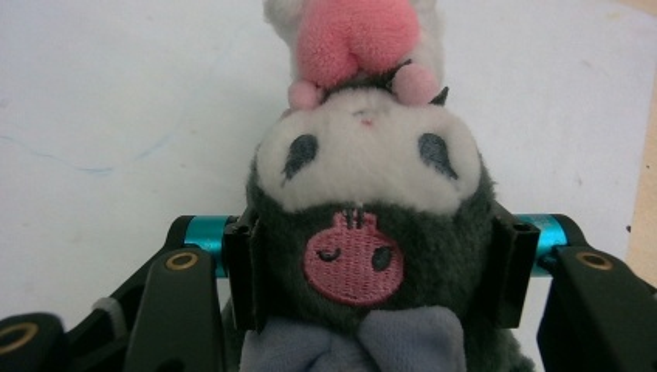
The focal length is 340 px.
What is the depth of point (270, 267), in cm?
6.5
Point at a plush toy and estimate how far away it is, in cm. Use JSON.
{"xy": [352, 37], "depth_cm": 6.7}
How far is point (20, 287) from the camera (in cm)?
12.4
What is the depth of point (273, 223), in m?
0.062
